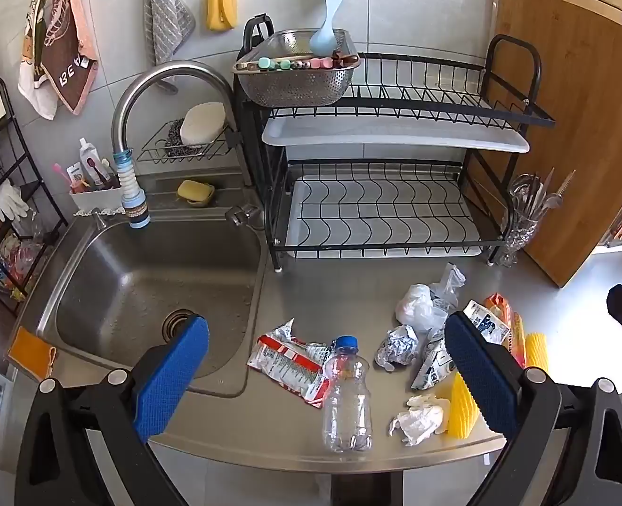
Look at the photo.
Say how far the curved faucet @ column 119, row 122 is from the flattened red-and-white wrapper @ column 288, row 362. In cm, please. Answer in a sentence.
Taking depth into account, the curved faucet @ column 119, row 122 and the flattened red-and-white wrapper @ column 288, row 362 are 41.3 centimetres apart.

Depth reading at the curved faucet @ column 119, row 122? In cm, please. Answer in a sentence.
The picture puts the curved faucet @ column 119, row 122 at a depth of 31.3 centimetres.

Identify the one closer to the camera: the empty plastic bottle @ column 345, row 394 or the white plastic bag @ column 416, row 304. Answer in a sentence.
Between the empty plastic bottle @ column 345, row 394 and the white plastic bag @ column 416, row 304, the one more in the foreground is the empty plastic bottle.

